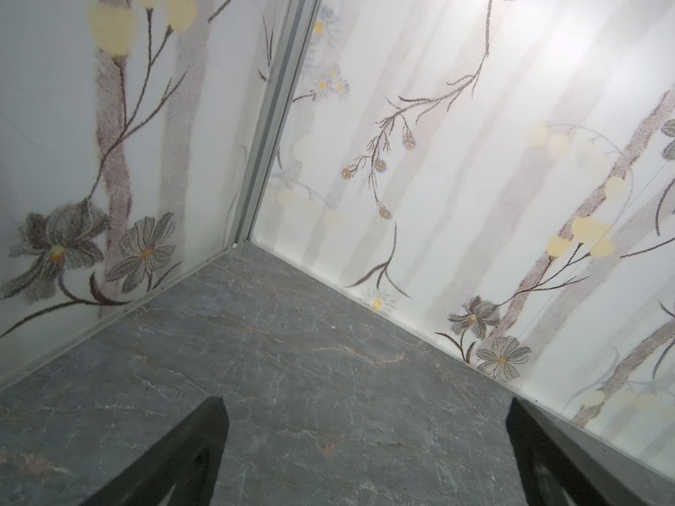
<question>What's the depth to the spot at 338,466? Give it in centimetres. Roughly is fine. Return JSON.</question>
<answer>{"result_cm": 31}</answer>
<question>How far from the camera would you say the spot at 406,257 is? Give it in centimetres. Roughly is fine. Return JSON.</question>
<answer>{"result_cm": 55}</answer>
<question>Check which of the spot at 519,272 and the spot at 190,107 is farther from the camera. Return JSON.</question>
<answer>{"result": "spot at 519,272"}</answer>
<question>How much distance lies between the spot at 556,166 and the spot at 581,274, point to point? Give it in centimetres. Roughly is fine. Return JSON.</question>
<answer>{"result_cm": 20}</answer>
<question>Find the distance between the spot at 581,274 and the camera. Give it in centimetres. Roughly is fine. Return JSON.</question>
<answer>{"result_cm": 47}</answer>
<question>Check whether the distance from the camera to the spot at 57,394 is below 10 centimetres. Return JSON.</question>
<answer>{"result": false}</answer>
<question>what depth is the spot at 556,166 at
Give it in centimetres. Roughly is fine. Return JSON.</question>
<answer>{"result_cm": 43}</answer>
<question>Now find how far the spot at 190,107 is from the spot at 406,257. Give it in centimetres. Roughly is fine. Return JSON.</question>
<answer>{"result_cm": 41}</answer>
